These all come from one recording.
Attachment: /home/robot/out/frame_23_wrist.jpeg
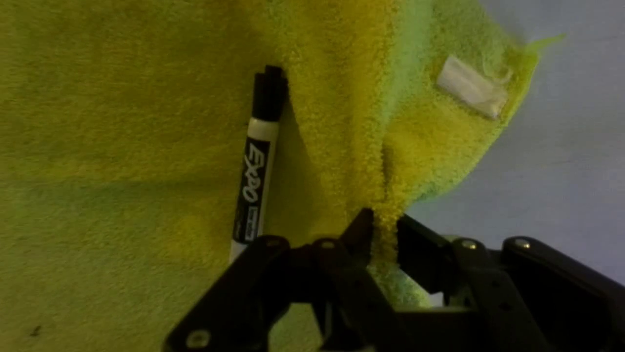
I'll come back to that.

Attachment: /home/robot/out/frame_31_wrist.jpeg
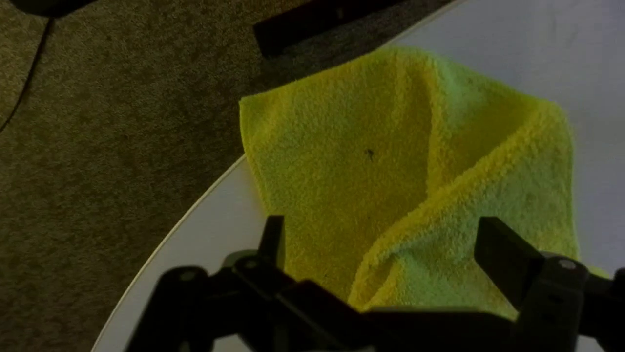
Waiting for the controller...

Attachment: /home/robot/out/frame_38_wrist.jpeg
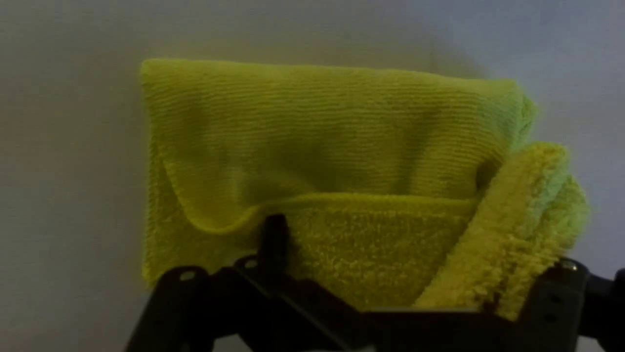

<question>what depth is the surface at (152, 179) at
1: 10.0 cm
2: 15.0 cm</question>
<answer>2</answer>
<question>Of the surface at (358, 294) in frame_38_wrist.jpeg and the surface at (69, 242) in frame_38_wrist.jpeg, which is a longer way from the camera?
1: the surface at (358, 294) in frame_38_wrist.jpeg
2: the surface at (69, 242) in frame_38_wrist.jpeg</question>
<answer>2</answer>
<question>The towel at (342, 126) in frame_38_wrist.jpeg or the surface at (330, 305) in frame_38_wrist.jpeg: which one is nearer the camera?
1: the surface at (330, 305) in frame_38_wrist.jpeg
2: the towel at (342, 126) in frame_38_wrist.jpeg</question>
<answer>1</answer>
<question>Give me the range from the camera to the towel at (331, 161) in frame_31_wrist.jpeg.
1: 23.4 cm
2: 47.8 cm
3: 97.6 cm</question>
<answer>1</answer>
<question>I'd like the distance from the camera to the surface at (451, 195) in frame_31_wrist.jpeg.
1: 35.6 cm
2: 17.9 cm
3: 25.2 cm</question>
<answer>2</answer>
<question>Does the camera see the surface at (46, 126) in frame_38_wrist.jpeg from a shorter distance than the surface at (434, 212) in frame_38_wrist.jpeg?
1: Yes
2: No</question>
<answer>2</answer>
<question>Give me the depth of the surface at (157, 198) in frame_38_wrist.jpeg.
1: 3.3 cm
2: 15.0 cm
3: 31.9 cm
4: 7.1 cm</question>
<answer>2</answer>
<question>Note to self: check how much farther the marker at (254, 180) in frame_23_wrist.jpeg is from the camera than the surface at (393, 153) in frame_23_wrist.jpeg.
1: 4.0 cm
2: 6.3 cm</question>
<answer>1</answer>
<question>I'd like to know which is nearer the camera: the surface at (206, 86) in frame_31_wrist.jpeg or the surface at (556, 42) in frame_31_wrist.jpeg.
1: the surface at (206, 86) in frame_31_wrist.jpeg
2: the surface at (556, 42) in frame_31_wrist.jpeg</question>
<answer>2</answer>
